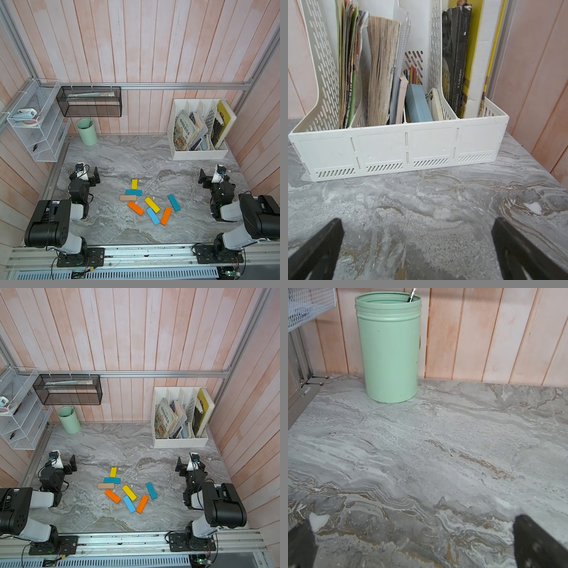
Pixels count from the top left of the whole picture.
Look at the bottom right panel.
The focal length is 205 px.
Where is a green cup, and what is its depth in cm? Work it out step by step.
Position in the image: (388, 348)
Endpoints: (360, 347), (419, 347)
Size in the image = 419 - 360 = 59 px
Physical size ~ 9.9 cm
Depth = focal length * physical size / size in the image = 205 * 9.9 / 59 = 34.4 cm
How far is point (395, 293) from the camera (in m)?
0.374
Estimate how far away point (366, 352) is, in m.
0.343
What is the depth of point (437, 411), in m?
0.361
